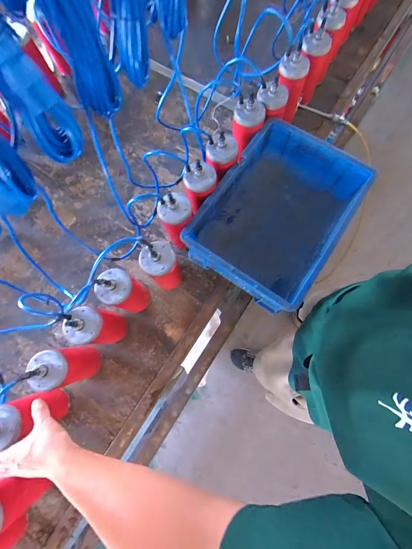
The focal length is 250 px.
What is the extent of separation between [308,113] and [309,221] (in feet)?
1.099

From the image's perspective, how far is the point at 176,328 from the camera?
64.8 cm

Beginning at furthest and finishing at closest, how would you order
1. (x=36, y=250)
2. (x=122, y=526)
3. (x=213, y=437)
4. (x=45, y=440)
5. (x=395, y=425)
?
(x=213, y=437), (x=36, y=250), (x=45, y=440), (x=122, y=526), (x=395, y=425)

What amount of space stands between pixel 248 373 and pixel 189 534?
3.718 ft

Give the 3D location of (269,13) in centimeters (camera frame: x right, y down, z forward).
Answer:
(15.0, -62.2, 59.5)

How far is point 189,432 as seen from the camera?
123.6cm

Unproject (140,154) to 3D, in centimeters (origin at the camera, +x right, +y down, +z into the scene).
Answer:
(-20.4, -37.3, 77.8)

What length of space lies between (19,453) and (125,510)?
22.3cm

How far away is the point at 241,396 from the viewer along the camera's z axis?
1.322 metres

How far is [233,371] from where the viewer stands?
133.8cm

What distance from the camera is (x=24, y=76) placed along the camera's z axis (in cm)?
19.1

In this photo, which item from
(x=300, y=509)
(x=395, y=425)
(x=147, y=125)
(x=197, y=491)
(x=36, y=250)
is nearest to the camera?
(x=395, y=425)

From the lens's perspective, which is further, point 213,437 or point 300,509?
point 213,437

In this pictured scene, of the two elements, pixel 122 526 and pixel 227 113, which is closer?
pixel 122 526

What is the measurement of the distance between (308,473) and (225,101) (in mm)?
1626

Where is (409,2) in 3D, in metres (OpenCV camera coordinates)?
(0.726, -0.968, 0.891)

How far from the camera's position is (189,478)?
3.802ft

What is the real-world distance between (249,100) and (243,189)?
0.209 m

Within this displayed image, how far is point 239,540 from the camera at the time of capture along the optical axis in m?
0.220

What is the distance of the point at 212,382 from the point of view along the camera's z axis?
1.319 m

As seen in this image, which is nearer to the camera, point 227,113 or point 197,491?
point 197,491

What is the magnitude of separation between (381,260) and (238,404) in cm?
109.5

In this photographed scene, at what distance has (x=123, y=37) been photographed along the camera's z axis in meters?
0.375
